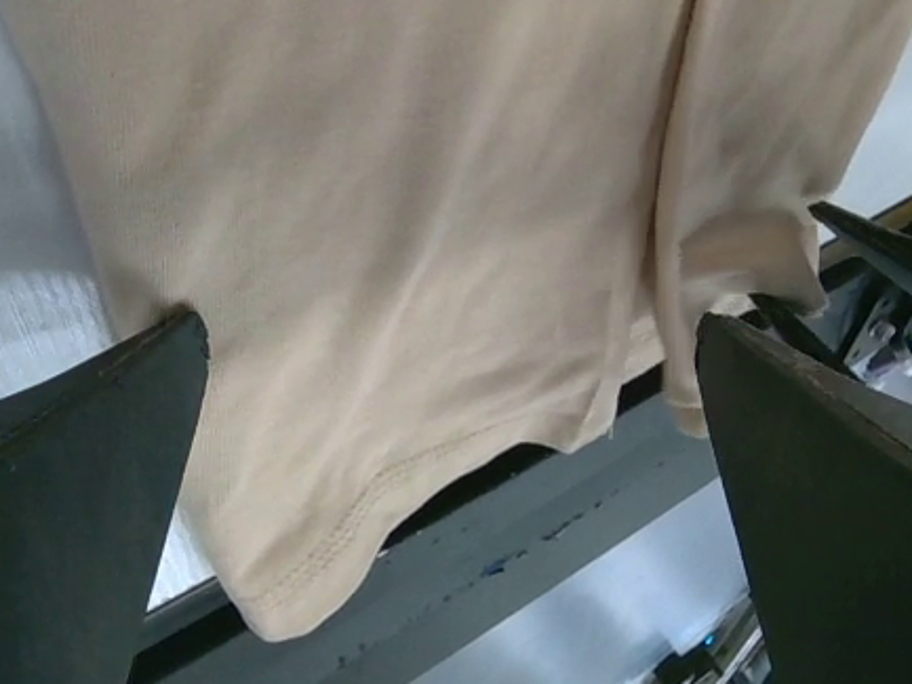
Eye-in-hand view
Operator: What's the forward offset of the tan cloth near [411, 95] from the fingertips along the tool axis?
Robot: Around 0.043 m
